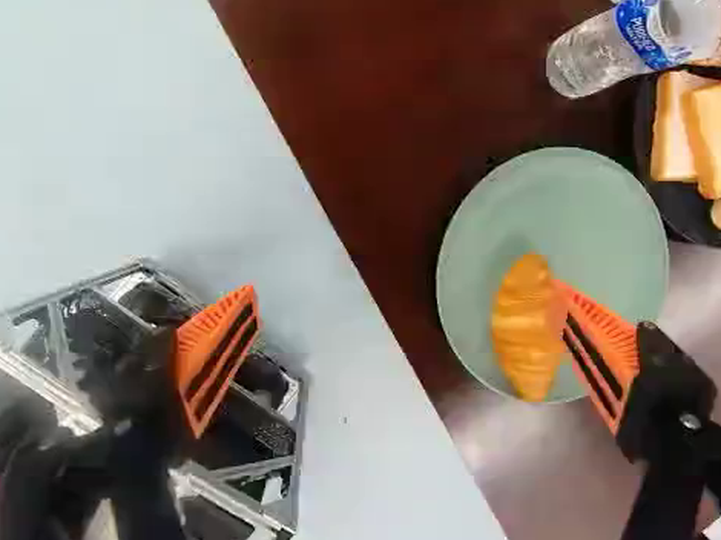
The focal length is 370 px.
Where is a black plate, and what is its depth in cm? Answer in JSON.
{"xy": [683, 209], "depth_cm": 40.7}
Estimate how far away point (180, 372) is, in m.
0.124
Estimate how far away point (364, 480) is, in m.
1.161
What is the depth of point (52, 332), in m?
0.561
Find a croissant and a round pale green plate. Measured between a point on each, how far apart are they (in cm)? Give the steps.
Croissant: at (530, 309), depth ≈ 34.2 cm
Round pale green plate: at (563, 204), depth ≈ 38.0 cm
Difference in the image plane ≈ 10.9 cm
Depth difference = 38.0 − 34.2 = 3.8 cm
Distance = √(difference in the image plane² + depth difference²) = √(10.9² + 3.8²) = 11.5 cm
